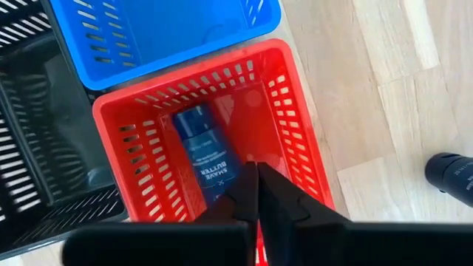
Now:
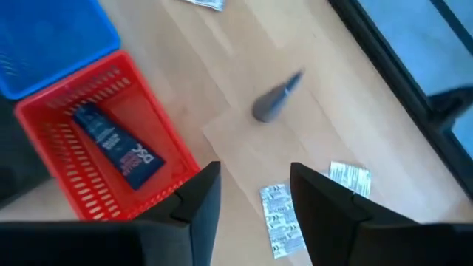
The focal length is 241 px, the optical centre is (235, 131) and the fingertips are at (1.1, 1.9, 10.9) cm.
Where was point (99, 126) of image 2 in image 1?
[205, 145]
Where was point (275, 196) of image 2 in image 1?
out of view
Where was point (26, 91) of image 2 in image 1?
[115, 81]
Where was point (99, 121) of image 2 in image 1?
[208, 139]
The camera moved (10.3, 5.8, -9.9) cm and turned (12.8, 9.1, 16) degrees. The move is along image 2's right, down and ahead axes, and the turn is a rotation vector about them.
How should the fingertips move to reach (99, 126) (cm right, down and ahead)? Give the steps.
In image 1: (205, 145)
Lens distortion: small
Without the rotation = (205, 145) rotated by (-12.8, -9.1, -16) degrees = (177, 216)
Shift in y = 216 - 126 = 90 px
Pixels from centre = 216 - 131 = 85 px
Depth = (focal length × move down - pixels from centre × move ahead) / shift = (241 × 5.8 - 85 × (-9.9)) / 90 = (1397.8 - (-841.5)) / 90 = 2239.3 / 90 = 24.9 cm
Right of the camera = (x - centre x) × depth / focal length = (99 - 235) × 24.9 / 241 = -14.1 cm
Down from the camera = (y - centre y) × depth / focal length = (126 - 131) × 24.9 / 241 = -0.5 cm
Offset = (right, down, depth) - fingertips = (-14.1, -0.5, 24.9) - (1.1, 1.9, 10.9) = (-15.2, -2.4, 14.0) cm
If I closed now, would that point be between the fingertips? no
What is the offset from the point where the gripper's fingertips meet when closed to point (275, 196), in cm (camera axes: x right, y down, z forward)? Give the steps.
In image 1: out of view, so can't triangulate
Estimated depth ≈ 28.8 cm
Right of the camera = (x - centre x) × depth / focal length = (275 - 235) × 28.8 / 241 = 4.8 cm
Down from the camera = (y - centre y) × depth / focal length = (196 - 131) × 28.8 / 241 = 7.8 cm
Offset = (right, down, depth) - fingertips = (4.8, 7.8, 28.8) - (1.1, 1.9, 10.9) = (3.7, 5.9, 17.9) cm
If I closed now, would that point be between the fingertips? no
